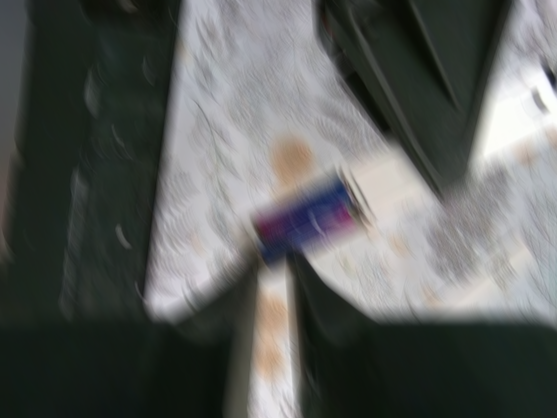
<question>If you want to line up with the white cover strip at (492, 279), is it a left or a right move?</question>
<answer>Right</answer>
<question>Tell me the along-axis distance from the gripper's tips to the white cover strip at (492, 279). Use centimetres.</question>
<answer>Approx. 8.7 cm</answer>
